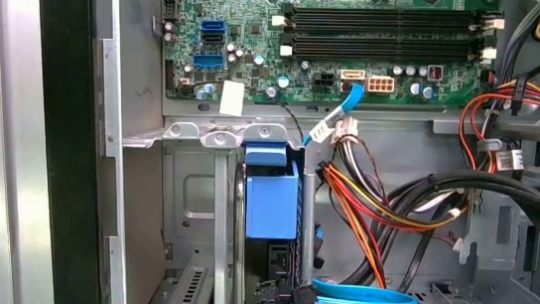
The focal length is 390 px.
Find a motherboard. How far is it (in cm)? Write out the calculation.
Location: (295, 5)
Edges: (163, 4), (499, 9)
Span in the image = √((499 − 163)² + (9 − 4)²) = 336 px
Real span ≈ 24.3 cm
Distance = focal length × real span / span in the image = 390 × 24.3 / 336 = 28.2 cm
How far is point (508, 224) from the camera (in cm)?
25.7
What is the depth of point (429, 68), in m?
0.28
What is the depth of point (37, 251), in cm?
33.6
